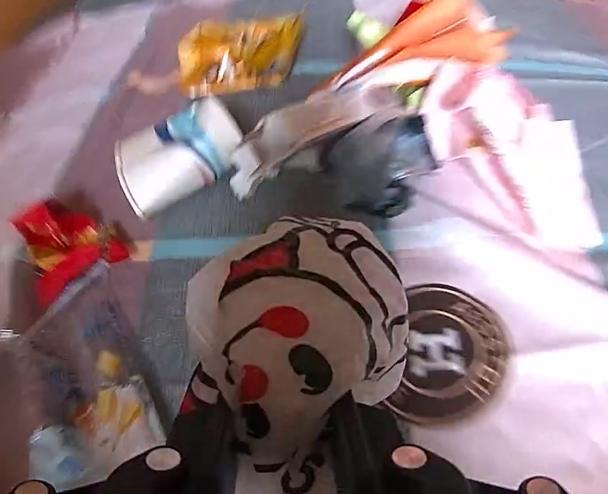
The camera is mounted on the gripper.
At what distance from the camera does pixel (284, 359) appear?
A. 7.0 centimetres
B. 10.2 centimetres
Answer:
B
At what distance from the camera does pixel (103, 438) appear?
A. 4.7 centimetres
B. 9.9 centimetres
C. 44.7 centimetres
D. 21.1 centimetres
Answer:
D
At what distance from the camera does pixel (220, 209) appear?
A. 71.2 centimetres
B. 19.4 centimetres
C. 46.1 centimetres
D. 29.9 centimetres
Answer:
D
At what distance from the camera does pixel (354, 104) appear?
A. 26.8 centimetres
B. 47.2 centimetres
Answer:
A
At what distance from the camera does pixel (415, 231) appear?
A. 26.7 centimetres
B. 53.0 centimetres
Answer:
A
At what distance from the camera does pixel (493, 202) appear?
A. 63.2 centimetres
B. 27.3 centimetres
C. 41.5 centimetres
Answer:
B
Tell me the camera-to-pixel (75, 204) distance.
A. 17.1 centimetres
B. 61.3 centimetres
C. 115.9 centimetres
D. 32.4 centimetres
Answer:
D
